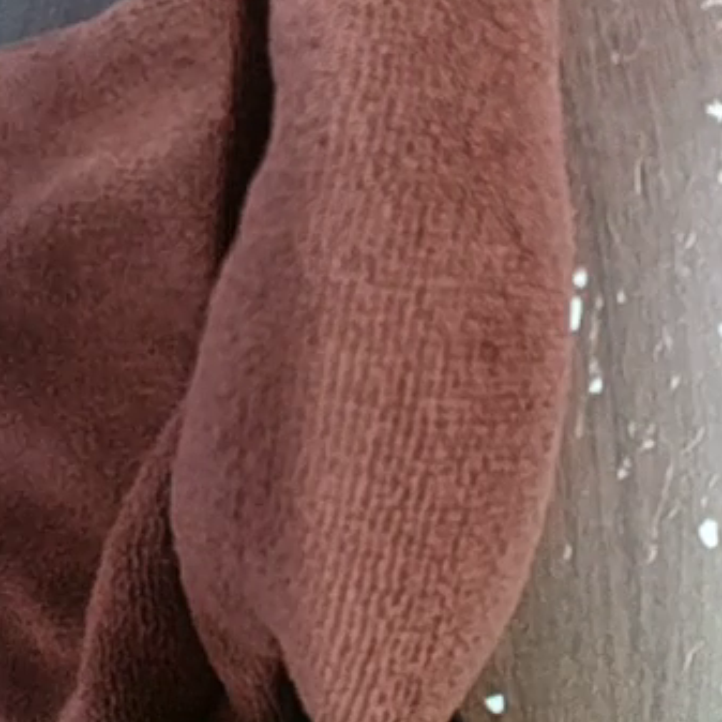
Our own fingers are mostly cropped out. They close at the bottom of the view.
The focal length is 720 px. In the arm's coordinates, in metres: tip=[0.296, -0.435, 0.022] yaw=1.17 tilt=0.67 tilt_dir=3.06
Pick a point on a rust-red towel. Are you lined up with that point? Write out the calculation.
Rust-red towel: at (123, 356)
Where the gripper would land if it went straight down: (393, 676)
Error right in the image ≈ -0.041 m
Error up in the image ≈ 0.050 m
Image right, in the arm's axes = (cos(yaw), sin(yaw)) = (cos(1.17), sin(1.17)) = (0.390, 0.921)
Image up, in the arm's axes = (-sin(yaw), cos(yaw)) = (-0.921, 0.390)
Move = error right × image right + error up × image up = -0.041 × (0.390, 0.921) + 0.050 × (-0.921, 0.390) = (-0.062, -0.018) m
New position = tip + move = (0.296, -0.435) + (-0.062, -0.018) = (0.234, -0.453) m
Distance to move = √((-0.062)² + (-0.018)²) = 0.065 m
Lined up (within 0.02 m)? 0.065 ≥ 0.02, so no
